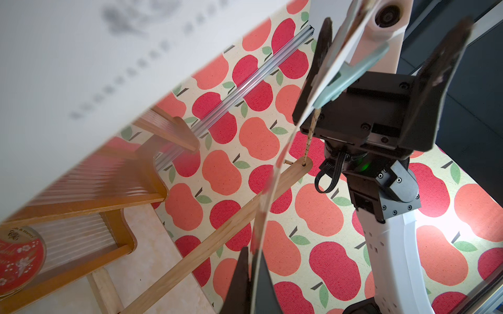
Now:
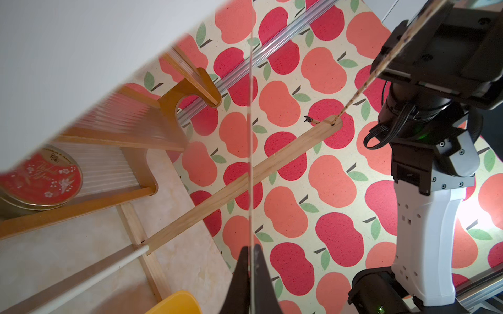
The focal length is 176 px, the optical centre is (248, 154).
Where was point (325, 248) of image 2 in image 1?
[322, 282]
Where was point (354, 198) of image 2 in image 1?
[342, 224]
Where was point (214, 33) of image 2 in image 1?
[190, 83]
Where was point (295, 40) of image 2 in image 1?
[267, 80]
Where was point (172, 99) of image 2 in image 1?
[149, 149]
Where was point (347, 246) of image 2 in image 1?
[343, 277]
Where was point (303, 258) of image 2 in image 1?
[301, 297]
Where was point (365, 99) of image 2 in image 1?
hidden
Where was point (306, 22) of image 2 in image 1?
[275, 64]
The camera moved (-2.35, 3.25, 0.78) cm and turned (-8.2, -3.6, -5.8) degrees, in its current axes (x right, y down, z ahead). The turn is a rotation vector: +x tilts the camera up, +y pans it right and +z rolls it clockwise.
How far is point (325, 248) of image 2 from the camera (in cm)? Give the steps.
In image 1: (322, 282)
Lens distortion: small, but non-square pixels can throw off triangulation
Depth ≈ 64.2 cm
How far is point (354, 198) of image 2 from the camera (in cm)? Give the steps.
In image 1: (342, 224)
Lens distortion: small
With the camera's turn undone = (342, 224) rotated by (8.2, 3.6, 5.8) degrees = (345, 207)
Shift in x = 345 - 354 = -9 px, too small to triangulate
Depth ≈ 63.4 cm
